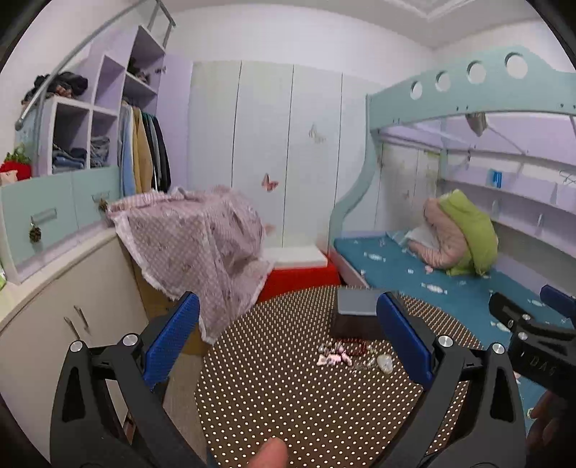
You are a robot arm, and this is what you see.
Of the surface at (x=135, y=390) and the surface at (x=145, y=207), the more distant from the viewpoint is the surface at (x=145, y=207).
In this image, the depth of the surface at (x=218, y=361) is roughly 0.32 metres.
From the viewpoint of this photo, the surface at (x=356, y=382) is 0.28 metres away.
The camera depth at the surface at (x=325, y=116) is 1.50 metres.
Checking the surface at (x=257, y=182) against the surface at (x=358, y=401), the one with less depth is the surface at (x=358, y=401).
